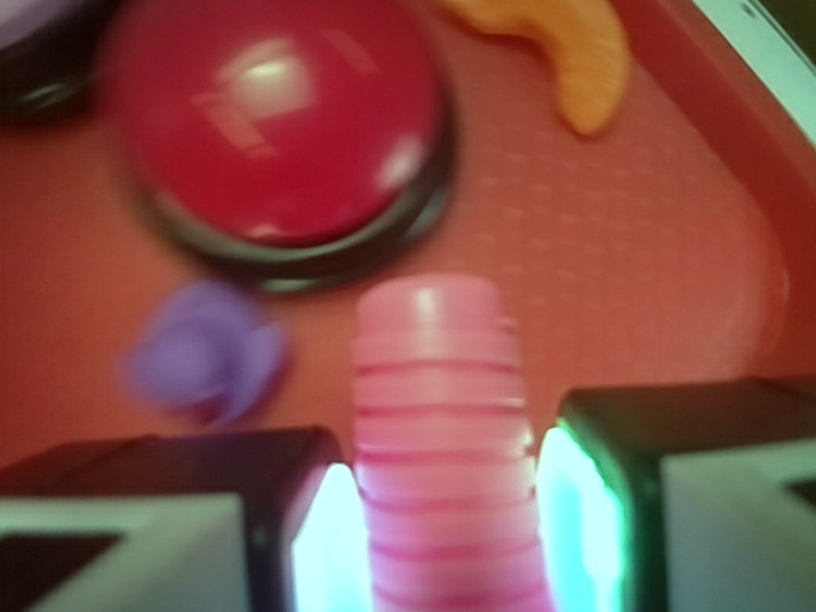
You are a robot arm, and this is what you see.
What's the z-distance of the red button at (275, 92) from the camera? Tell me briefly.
In this image, the depth of the red button at (275, 92) is roughly 4.4 inches.
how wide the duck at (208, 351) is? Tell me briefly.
The duck at (208, 351) is roughly 1.2 inches across.
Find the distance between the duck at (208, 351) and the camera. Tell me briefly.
The distance from the camera to the duck at (208, 351) is 4.4 inches.
